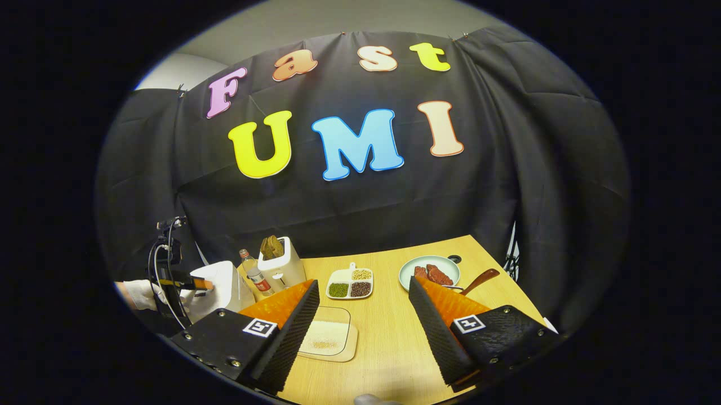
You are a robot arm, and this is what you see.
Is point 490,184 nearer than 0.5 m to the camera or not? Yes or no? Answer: no
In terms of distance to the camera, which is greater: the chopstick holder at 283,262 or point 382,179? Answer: point 382,179
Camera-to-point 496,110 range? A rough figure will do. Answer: 0.58 m
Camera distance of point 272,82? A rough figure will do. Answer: 0.58 m
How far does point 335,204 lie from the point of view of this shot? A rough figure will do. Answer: 0.78 m
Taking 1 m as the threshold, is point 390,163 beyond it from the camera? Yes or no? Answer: no
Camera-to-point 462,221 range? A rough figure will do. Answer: 0.82 m
